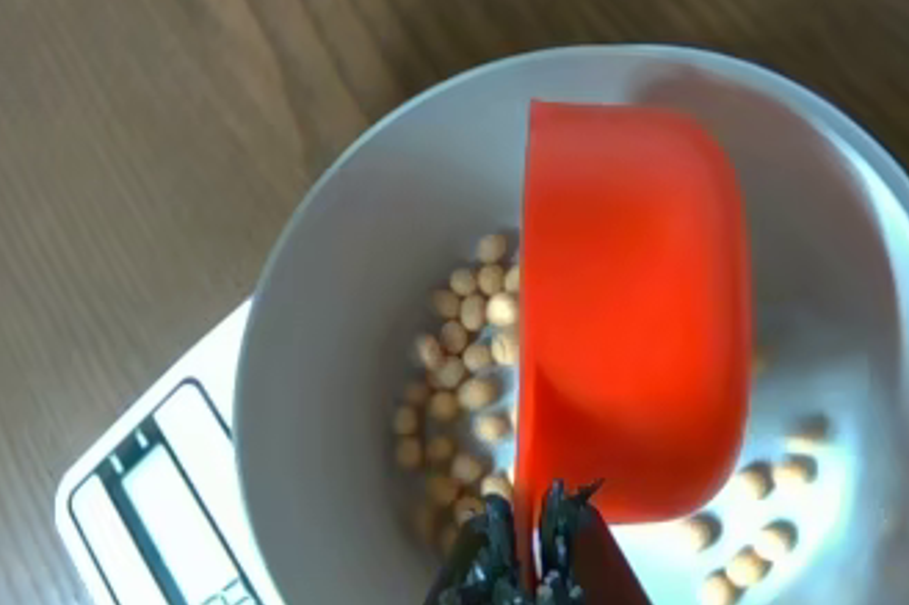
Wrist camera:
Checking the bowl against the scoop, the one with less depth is the scoop.
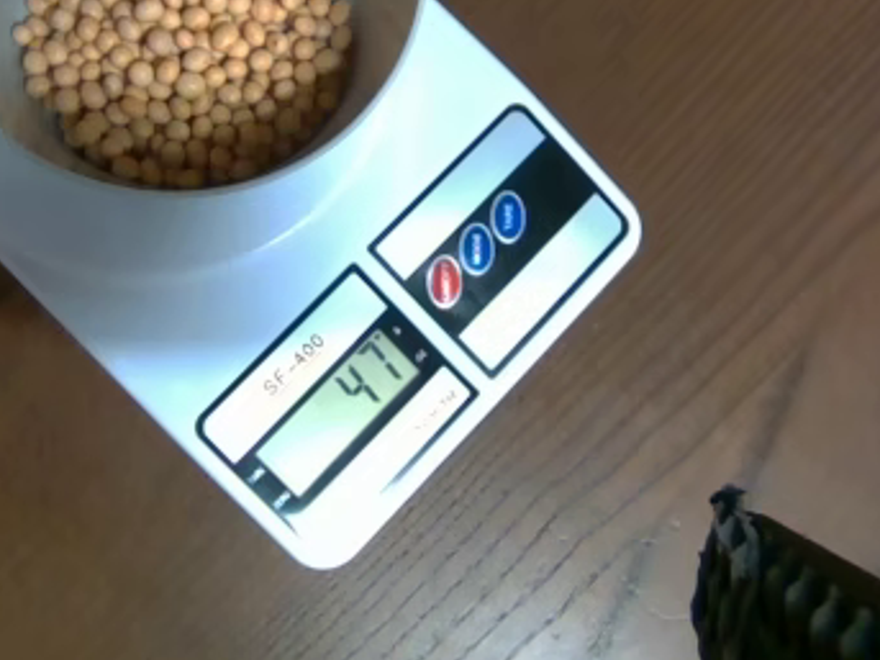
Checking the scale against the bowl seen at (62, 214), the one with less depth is the bowl.
